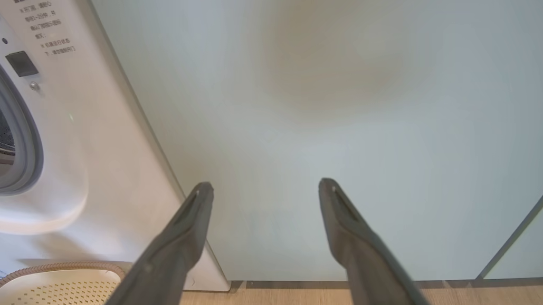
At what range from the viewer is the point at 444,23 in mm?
179

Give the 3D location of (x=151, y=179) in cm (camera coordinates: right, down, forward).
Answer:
(-13.7, 3.1, 29.1)

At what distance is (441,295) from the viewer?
478 millimetres

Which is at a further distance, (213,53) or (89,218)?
(89,218)

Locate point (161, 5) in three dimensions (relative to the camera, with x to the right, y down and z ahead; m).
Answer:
(-0.077, -0.102, 0.177)

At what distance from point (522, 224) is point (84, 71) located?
1.694 ft

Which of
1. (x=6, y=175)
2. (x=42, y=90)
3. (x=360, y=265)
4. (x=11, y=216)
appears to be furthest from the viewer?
(x=11, y=216)

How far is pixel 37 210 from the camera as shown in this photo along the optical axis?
38.0cm

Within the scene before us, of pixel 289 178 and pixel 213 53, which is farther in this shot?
pixel 289 178

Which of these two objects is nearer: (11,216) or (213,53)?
(213,53)

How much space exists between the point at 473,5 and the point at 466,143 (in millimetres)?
127

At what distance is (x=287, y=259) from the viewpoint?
396mm

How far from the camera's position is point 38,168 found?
0.320 meters

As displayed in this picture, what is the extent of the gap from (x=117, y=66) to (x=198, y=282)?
0.407m

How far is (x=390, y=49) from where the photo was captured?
0.191 meters

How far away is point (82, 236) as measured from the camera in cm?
38.4

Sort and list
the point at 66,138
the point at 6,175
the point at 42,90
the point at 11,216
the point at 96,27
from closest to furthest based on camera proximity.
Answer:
the point at 96,27 < the point at 42,90 < the point at 66,138 < the point at 6,175 < the point at 11,216

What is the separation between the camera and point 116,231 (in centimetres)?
36.7

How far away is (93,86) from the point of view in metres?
0.218

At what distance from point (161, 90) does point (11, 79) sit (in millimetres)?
162

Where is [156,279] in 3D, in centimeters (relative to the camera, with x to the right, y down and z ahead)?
(-2.9, 3.2, 6.4)

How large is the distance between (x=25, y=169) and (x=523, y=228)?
0.658 meters

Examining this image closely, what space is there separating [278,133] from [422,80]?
127 millimetres
